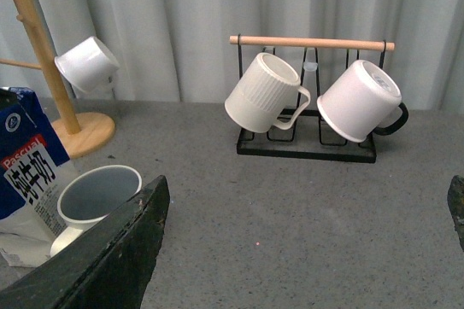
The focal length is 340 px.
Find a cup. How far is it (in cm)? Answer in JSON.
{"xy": [268, 86], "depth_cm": 47.2}
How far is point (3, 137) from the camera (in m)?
0.303
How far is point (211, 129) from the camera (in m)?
0.623
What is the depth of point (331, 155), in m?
0.544
